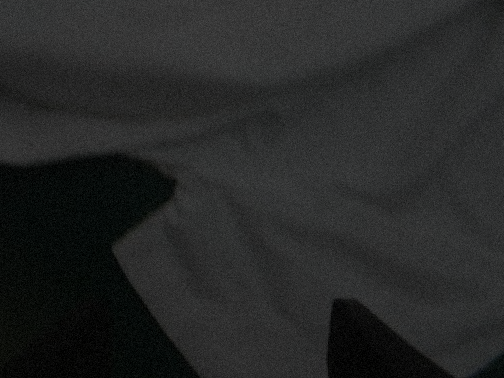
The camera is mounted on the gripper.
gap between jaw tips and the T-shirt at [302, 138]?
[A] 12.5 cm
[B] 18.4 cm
[B] 18.4 cm
